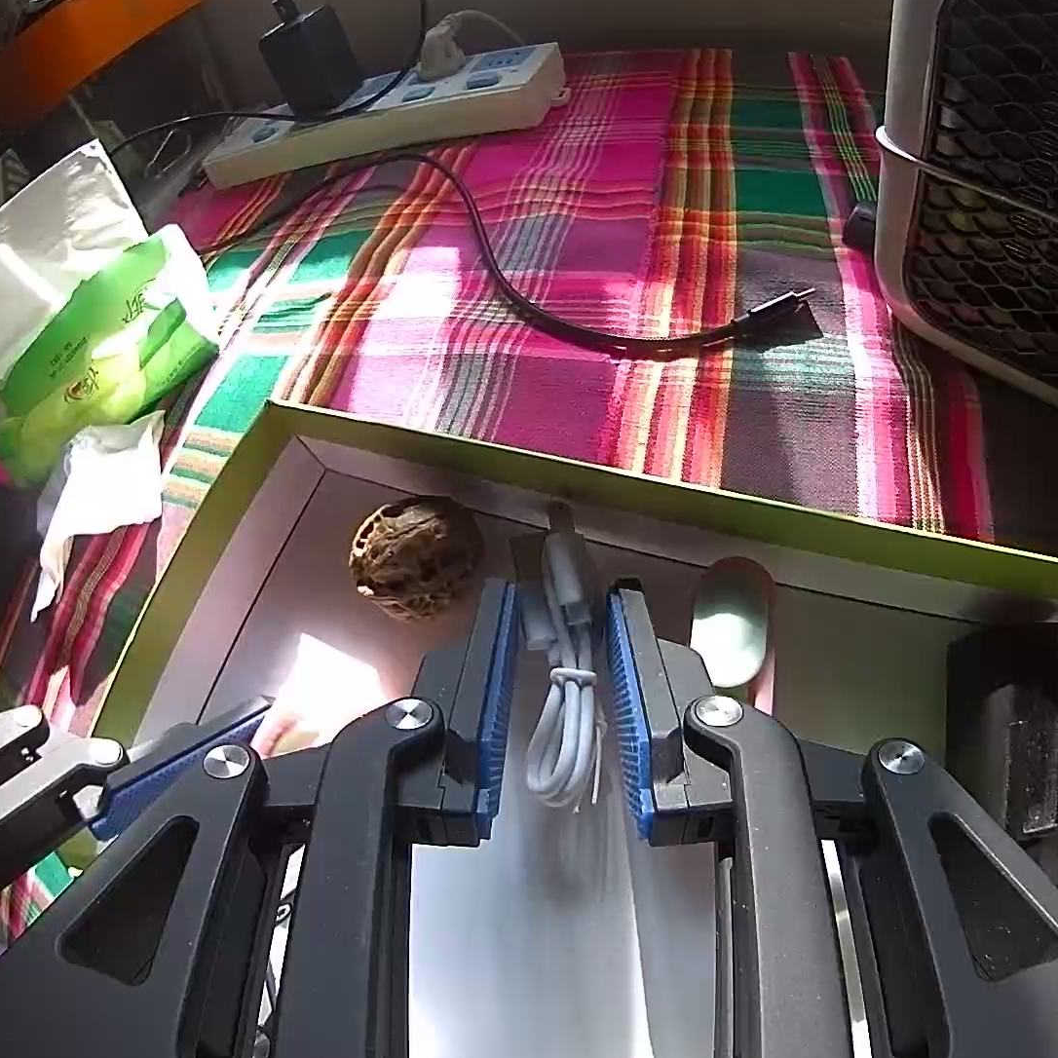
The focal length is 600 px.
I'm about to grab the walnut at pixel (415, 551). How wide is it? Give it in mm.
26 mm.
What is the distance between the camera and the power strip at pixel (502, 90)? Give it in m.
0.27 m.
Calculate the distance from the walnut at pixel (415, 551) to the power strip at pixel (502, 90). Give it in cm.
25 cm.
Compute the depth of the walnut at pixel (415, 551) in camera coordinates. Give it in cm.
12 cm.
